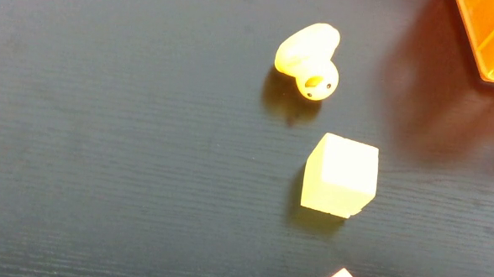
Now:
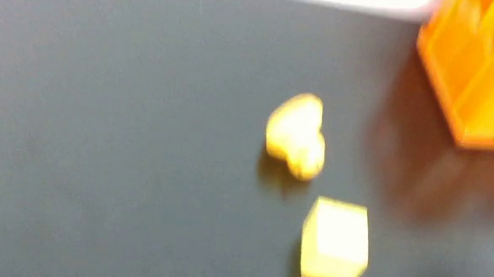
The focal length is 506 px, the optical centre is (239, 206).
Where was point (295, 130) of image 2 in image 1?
[308, 48]
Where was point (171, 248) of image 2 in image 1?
[163, 164]
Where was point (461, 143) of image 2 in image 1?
[484, 85]
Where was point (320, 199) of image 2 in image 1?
[328, 132]
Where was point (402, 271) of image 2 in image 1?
[409, 211]
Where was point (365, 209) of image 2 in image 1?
[375, 143]
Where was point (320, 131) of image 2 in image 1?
[335, 57]
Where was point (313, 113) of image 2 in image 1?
[330, 31]
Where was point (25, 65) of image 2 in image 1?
out of view
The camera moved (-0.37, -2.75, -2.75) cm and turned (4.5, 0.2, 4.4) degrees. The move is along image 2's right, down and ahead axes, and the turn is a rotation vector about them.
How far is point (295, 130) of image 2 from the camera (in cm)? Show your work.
In image 1: (308, 48)
Lens distortion: small
Corrected for the turn = (308, 48) rotated by (-4.5, -0.2, -4.4) degrees = (294, 86)
Parallax in y = 86 − 130 = -44 px
Pixels from centre = 86 − 206 = -120 px
Depth = (focal length × move down − pixels from centre × move ahead) ÷ parallax = (506 × (-2.75) − (-120) × (-2.75)) ÷ (-44) = (-1391.5 − 330) ÷ (-44) = -1721.5 ÷ (-44) = 39.1 cm
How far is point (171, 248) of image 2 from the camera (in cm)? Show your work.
In image 1: (163, 164)
Lens distortion: small
Corrected for the turn = (163, 164) rotated by (-4.5, -0.2, -4.4) degrees = (160, 210)
Parallax in y = 210 − 248 = -38 px
Pixels from centre = 210 − 206 = 4 px
Depth = (focal length × move down − pixels from centre × move ahead) ÷ parallax = (506 × (-2.75) − 4 × (-2.75)) ÷ (-38) = (-1391.5 − (-11)) ÷ (-38) = -1380.5 ÷ (-38) = 36.3 cm
